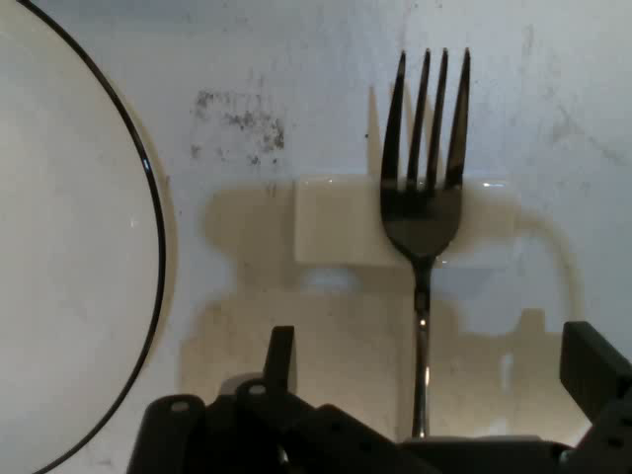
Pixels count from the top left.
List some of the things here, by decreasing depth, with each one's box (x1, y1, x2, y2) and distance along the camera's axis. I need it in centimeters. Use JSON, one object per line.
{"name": "white plate", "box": [0, 0, 165, 474], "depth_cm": 21.8}
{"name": "white plate", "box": [293, 175, 517, 270], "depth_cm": 21.0}
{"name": "metal fork", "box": [380, 49, 470, 437], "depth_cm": 20.3}

